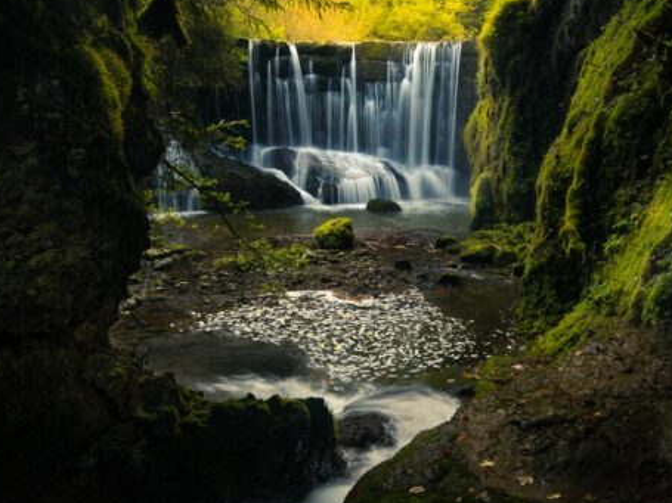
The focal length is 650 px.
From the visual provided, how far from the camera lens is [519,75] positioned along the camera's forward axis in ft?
56.1

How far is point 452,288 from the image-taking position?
547 inches

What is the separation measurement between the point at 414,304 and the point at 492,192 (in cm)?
701

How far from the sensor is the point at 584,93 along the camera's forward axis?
10884mm

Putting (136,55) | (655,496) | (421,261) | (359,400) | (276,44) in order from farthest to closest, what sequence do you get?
(276,44) > (421,261) > (359,400) > (136,55) > (655,496)

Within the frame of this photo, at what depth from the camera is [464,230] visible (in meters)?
20.1

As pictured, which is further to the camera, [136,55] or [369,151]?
[369,151]

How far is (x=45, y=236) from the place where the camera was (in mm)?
4789

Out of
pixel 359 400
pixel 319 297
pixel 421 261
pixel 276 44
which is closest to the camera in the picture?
pixel 359 400

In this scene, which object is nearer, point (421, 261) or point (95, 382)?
point (95, 382)

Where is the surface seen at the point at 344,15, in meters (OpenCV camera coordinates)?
(0.50, -13.57, 37.37)

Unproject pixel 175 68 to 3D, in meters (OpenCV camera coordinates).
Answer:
(-2.82, -3.21, 11.25)

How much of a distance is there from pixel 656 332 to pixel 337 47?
23365mm

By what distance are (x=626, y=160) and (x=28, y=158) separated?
7362 millimetres

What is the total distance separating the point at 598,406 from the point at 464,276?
29.0 ft

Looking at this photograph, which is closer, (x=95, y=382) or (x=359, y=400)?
(x=95, y=382)

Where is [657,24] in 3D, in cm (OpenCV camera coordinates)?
(436, -309, 904)

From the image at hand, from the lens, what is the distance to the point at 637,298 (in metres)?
7.14

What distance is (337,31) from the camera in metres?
36.4

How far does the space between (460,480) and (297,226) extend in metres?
15.6

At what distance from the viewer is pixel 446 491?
16.5ft

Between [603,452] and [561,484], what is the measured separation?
0.44 metres

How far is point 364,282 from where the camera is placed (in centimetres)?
1431
